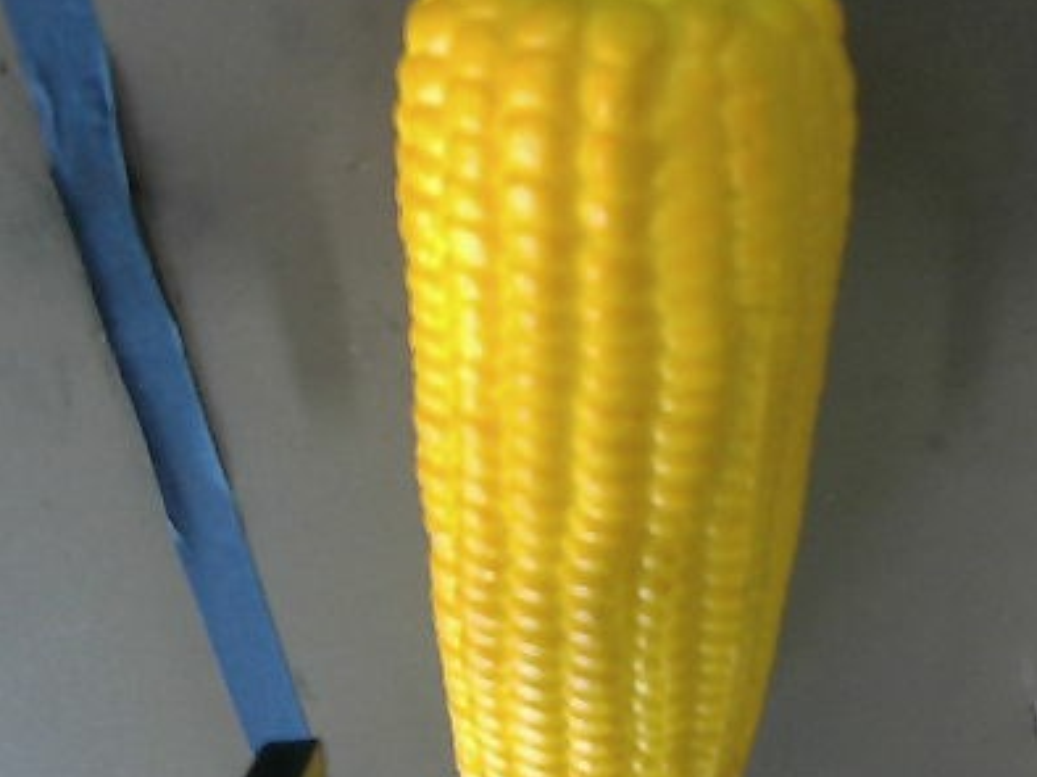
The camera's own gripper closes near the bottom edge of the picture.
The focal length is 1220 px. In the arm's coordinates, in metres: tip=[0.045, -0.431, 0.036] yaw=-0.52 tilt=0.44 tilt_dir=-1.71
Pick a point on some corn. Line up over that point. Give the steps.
Corn: at (625, 117)
Where the gripper would land: (688, 763)
Offset right in the picture ≈ -0.009 m
Offset up in the picture ≈ 0.090 m
Picture right, in the arm's axes = (cos(yaw), sin(yaw)) = (cos(-0.52), sin(-0.52)) = (0.868, -0.497)
Picture up, in the arm's axes = (-sin(yaw), cos(yaw)) = (0.497, 0.868)
Move = offset right × picture right + offset up × picture up = -0.009 × (0.868, -0.497) + 0.090 × (0.497, 0.868) = (0.037, 0.083) m
Target = tip + move = (0.045, -0.431) + (0.037, 0.083) = (0.082, -0.348) m
Distance to move = √(0.037² + 0.083²) = 0.091 m
Lined up before the move (within 0.02 m)? 0.091 ≥ 0.02, so no
